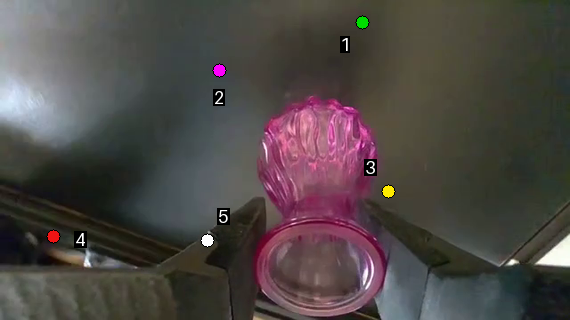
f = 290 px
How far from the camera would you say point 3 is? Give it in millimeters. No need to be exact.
~196 mm

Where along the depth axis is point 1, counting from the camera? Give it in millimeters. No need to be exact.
~151 mm

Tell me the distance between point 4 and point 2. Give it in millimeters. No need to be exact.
~166 mm

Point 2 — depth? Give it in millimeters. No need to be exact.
~163 mm

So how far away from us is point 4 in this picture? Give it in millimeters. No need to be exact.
~199 mm

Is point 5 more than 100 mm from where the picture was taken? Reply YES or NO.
NO

